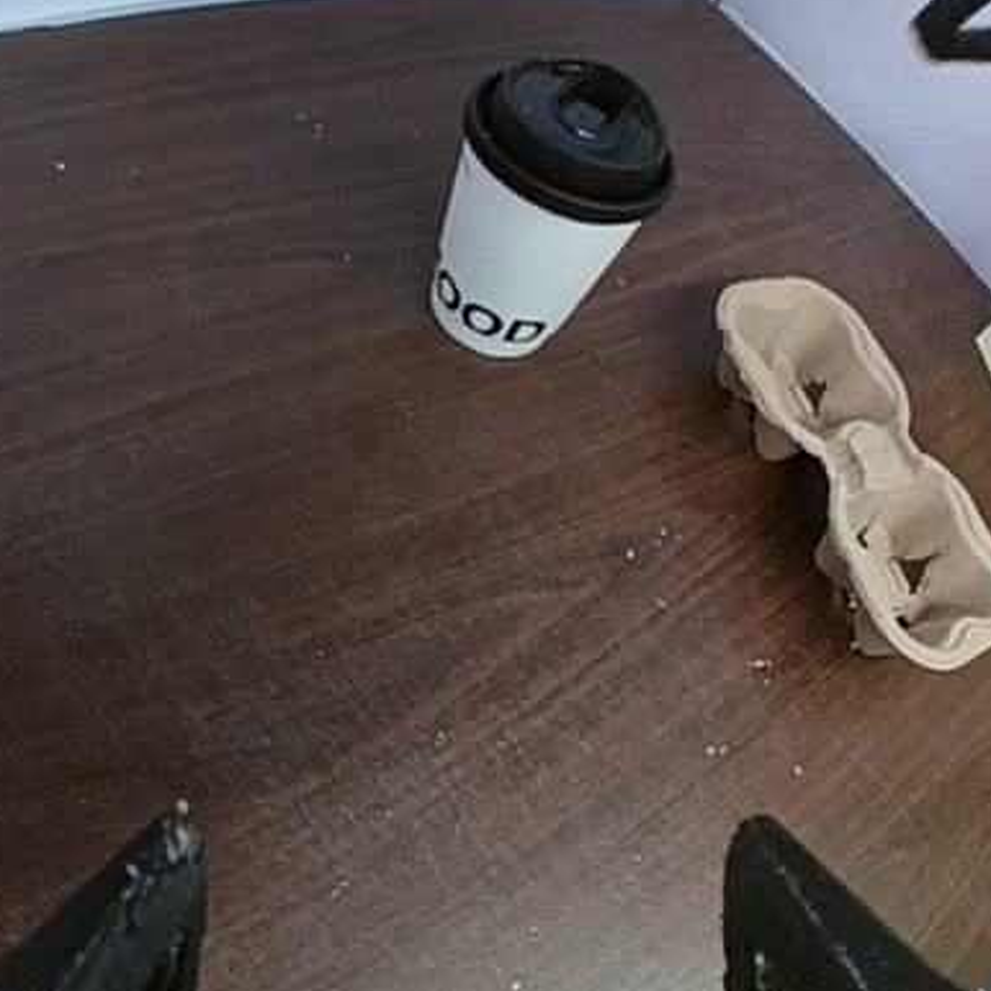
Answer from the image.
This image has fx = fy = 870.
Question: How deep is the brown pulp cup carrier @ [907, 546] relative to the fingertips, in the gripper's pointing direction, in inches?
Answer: 10.9 inches

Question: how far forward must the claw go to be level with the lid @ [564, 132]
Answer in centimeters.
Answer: 26.7 centimeters

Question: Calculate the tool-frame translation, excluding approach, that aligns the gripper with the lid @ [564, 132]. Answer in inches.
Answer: right by 1.4 inches, then up by 2.2 inches

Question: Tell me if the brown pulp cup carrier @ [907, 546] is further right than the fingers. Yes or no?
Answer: yes

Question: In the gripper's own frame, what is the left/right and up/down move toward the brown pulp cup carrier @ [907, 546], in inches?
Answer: right by 8.9 inches, then down by 5.5 inches

